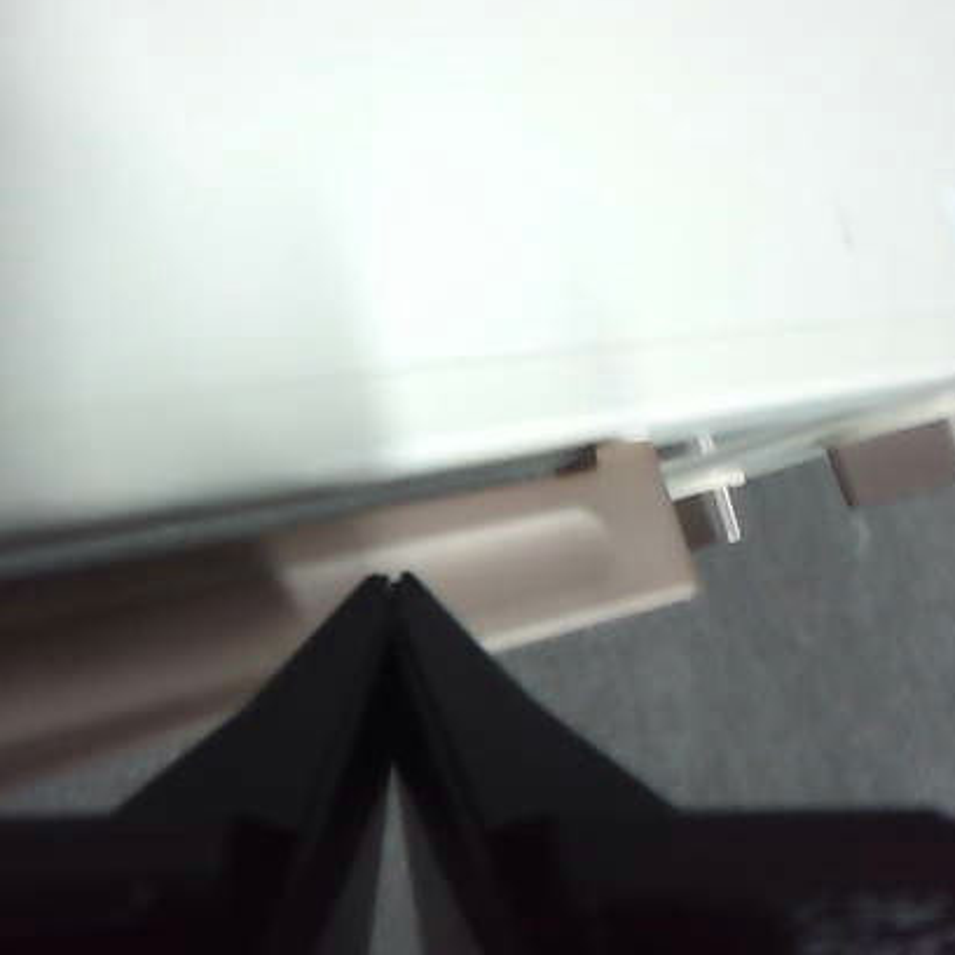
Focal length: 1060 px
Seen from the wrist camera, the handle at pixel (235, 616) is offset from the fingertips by 21 millimeters to the left.
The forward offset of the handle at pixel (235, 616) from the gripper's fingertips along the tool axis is 16 millimeters.
